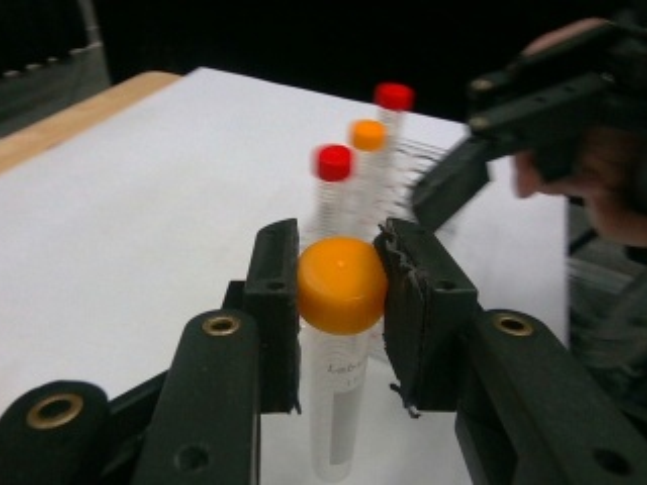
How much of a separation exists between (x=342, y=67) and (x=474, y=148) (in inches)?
36.03

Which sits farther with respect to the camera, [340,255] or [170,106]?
[170,106]

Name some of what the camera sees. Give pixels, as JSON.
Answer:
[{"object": "clear tube", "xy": [338, 405]}]

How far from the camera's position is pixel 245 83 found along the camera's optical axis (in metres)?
0.602

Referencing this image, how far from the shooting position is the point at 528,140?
175 millimetres

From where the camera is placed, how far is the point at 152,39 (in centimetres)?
130.8

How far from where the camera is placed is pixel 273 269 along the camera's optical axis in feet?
0.261

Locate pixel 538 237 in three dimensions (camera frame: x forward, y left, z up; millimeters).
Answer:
(391, -186, 4)

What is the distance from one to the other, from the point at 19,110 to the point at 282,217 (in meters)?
1.980

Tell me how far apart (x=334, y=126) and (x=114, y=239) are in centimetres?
28.9

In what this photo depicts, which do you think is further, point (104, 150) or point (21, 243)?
point (104, 150)

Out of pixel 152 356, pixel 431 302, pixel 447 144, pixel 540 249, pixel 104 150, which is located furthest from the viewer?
pixel 447 144

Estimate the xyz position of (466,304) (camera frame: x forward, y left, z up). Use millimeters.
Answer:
(69, -22, -9)

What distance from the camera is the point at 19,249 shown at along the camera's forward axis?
1.079 ft

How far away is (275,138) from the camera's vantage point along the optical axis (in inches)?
19.43

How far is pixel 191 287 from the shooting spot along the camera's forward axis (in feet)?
1.031

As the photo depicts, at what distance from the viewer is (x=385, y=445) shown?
240 mm

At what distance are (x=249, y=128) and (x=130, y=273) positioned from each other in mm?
249
